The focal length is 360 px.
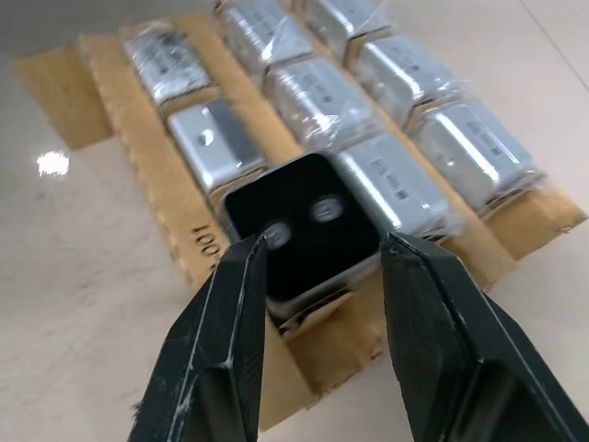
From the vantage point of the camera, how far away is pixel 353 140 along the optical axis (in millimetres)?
137

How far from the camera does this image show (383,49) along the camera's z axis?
16.2 cm

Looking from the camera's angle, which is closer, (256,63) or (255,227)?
(255,227)

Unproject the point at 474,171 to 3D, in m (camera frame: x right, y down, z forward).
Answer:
(0.071, -0.018, 0.139)

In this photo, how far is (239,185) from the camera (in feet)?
0.42

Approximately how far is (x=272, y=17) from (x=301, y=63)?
0.03 meters

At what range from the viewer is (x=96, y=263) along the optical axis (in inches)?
6.19

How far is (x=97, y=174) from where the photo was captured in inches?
7.02

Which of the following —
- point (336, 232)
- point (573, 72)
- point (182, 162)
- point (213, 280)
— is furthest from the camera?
point (573, 72)

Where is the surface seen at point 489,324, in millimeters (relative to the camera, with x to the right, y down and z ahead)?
(33, 18, 60)

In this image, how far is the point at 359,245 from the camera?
0.11m

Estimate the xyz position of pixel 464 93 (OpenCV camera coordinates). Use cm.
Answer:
(7.4, -5.3, 15.3)

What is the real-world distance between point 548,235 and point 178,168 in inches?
5.66

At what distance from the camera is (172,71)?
0.15 m

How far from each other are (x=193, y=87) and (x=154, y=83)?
16 millimetres

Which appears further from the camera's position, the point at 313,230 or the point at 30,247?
the point at 30,247

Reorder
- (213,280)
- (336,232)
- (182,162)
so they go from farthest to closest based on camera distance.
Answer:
(182,162), (336,232), (213,280)

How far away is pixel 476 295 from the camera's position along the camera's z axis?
65mm

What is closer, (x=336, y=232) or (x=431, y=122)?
(x=336, y=232)

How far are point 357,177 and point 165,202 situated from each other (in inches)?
2.74

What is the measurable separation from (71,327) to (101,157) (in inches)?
3.33

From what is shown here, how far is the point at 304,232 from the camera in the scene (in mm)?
107
